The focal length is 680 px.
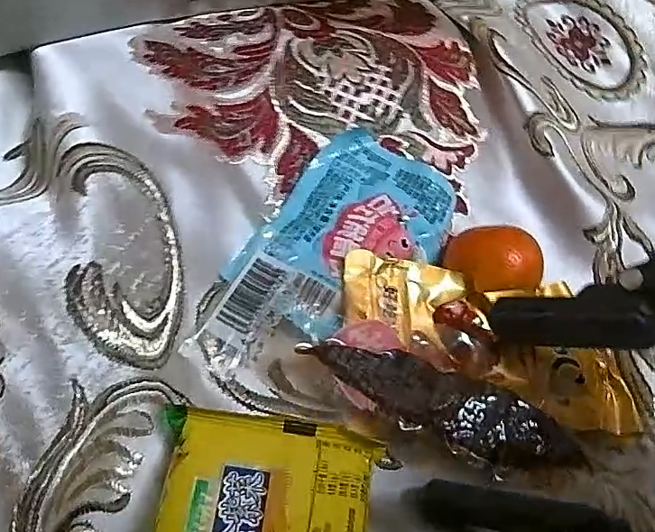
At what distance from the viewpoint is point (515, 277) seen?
0.223 m

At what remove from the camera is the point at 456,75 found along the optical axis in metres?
0.295

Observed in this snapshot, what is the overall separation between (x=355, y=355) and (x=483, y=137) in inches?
5.55

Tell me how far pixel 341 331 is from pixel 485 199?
0.102 meters

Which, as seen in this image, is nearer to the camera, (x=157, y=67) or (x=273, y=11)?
(x=157, y=67)

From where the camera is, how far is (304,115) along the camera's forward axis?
0.248 metres

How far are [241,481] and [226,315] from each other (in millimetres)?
60

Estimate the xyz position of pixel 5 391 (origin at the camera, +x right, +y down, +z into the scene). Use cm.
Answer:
(-7.7, 2.8, 14.8)

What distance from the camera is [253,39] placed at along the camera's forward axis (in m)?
0.258

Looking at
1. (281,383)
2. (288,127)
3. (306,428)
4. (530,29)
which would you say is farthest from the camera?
(530,29)

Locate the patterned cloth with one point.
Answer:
[83,175]

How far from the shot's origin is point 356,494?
0.151m

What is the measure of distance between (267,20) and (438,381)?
16.9cm

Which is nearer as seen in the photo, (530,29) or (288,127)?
(288,127)

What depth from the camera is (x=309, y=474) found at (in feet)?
0.497

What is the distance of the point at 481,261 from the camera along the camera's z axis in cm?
22.6

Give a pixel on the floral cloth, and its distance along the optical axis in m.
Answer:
(92,247), 0.173 m

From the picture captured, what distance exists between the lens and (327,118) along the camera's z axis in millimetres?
252

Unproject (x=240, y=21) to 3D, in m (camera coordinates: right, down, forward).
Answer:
(-0.033, -0.103, 0.267)
